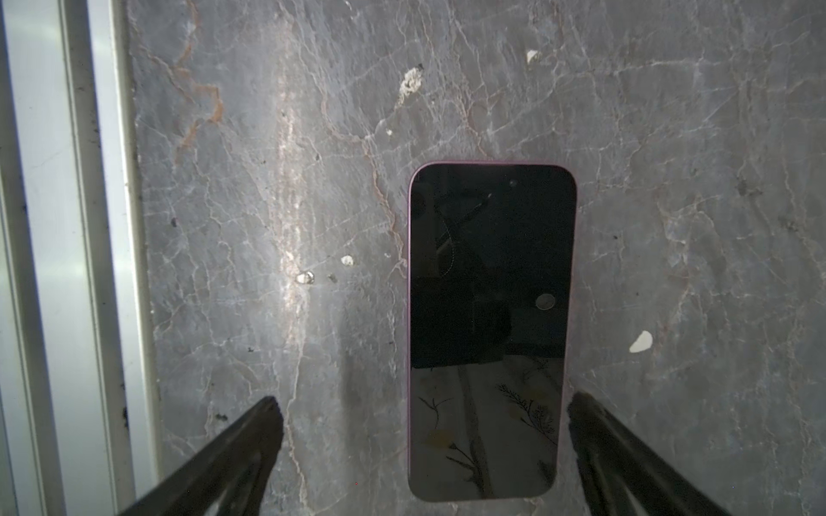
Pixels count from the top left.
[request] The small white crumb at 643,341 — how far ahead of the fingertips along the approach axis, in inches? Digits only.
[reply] 1.8
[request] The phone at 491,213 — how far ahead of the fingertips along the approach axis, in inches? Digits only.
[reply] 2.3
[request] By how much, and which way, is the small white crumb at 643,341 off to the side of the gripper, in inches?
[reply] right: 4.3
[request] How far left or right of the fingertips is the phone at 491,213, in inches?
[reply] right: 1.2
